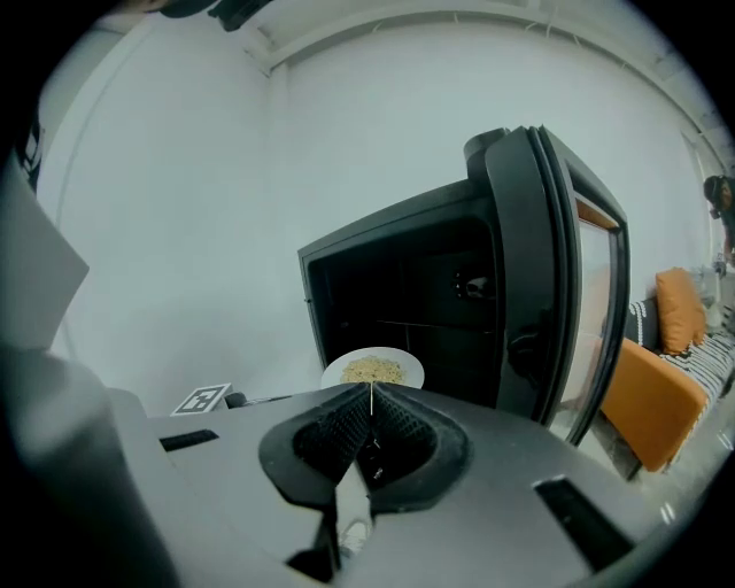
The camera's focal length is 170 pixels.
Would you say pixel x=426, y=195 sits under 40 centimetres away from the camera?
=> yes
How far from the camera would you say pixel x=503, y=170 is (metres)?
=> about 0.077 metres
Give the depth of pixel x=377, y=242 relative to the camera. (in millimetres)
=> about 232 millimetres
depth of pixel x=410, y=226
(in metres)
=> about 0.181 metres
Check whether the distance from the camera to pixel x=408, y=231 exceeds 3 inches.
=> yes
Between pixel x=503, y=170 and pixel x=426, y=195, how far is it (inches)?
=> about 3.5 inches
